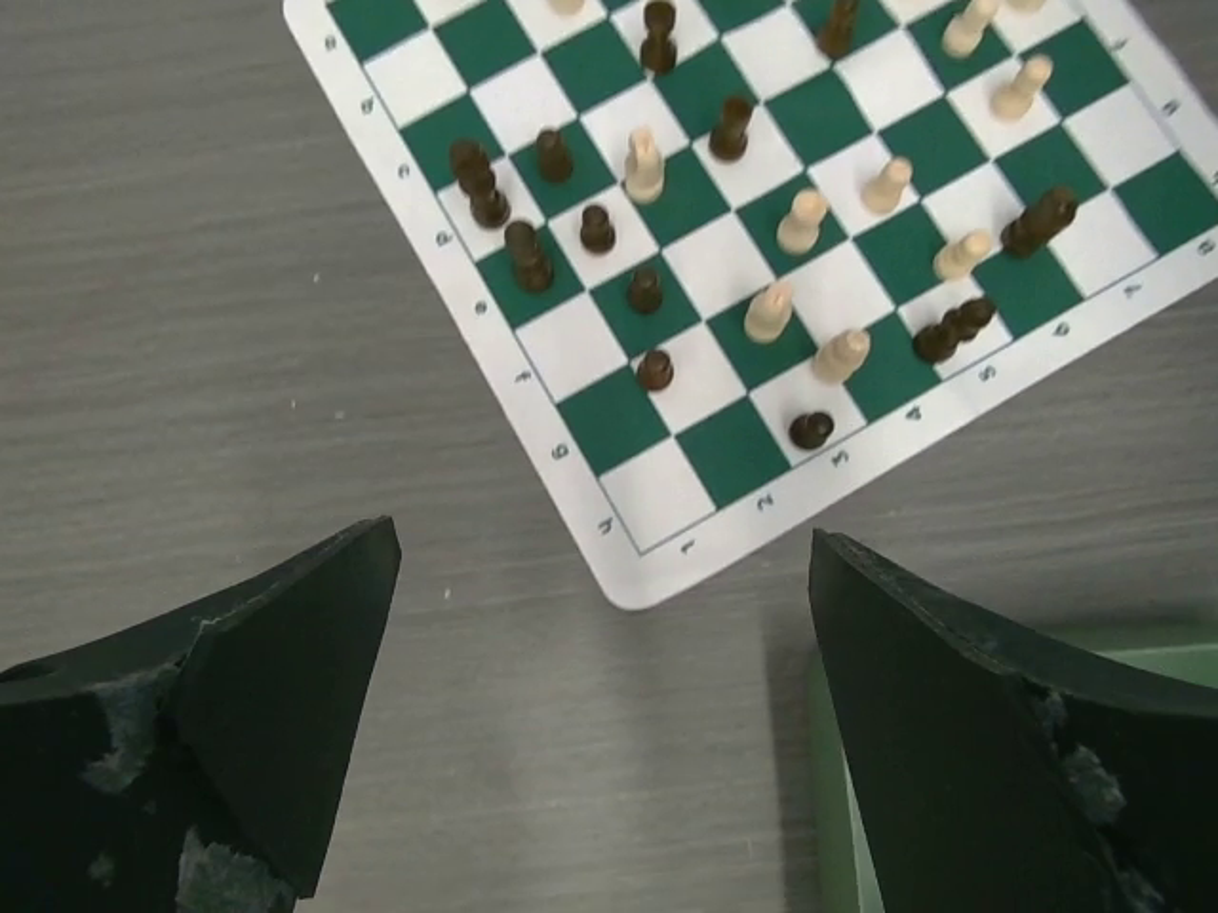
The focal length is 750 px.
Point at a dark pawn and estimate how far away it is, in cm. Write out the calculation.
Position in the image: (729, 137)
Edge pixels: (725, 160), (735, 97)
Size in pixels = √((735 − 725)² + (160 − 97)²) = 64 px
True size ≈ 2.6 cm
Depth = focal length × true size ÷ size in pixels = 750 × 2.6 ÷ 64 = 30.5 cm
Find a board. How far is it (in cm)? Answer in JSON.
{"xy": [670, 484], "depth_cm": 31.5}
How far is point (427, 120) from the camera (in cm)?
33.8
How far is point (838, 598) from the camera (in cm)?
13.0
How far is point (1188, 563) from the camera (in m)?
0.306
